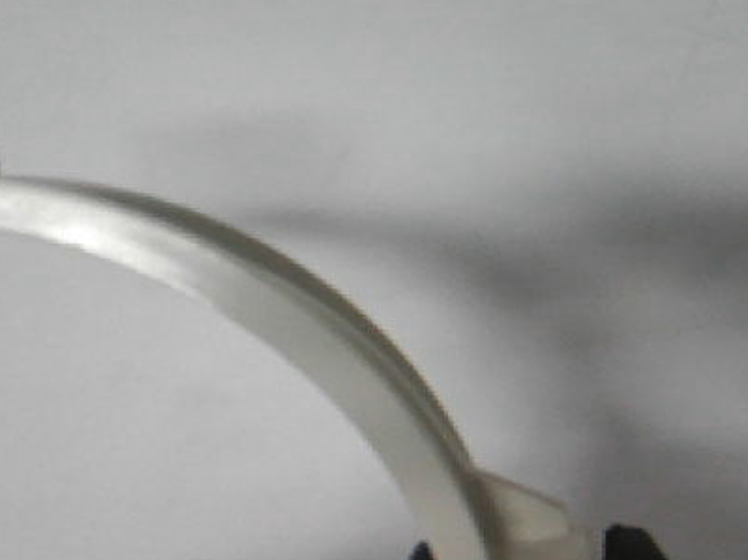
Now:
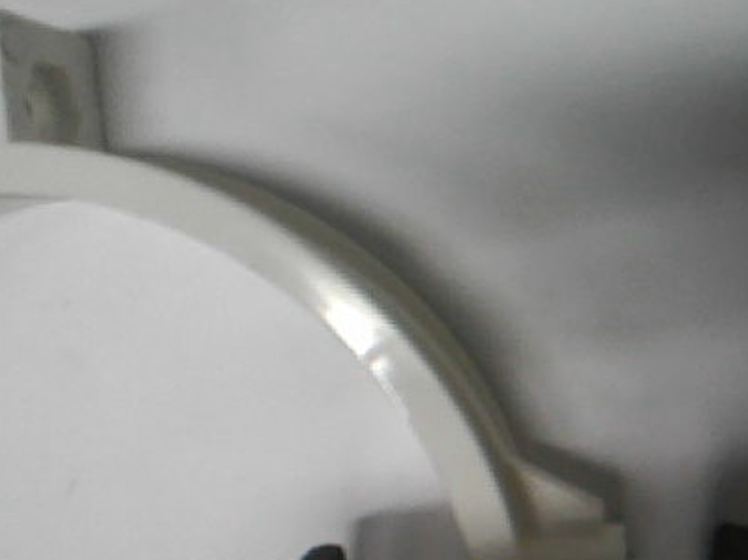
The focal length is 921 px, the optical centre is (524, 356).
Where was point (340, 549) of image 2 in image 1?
on the gripper
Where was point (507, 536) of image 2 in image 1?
moved
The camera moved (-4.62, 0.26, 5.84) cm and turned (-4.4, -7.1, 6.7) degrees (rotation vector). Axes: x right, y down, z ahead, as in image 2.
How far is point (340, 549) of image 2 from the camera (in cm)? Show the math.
Same point in image 1: it moves with the camera, so can't triangulate
Estimated depth ≈ 11.1 cm
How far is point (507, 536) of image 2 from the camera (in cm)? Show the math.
Same point in image 1: it moved, so can't triangulate
Estimated depth ≈ 10.3 cm
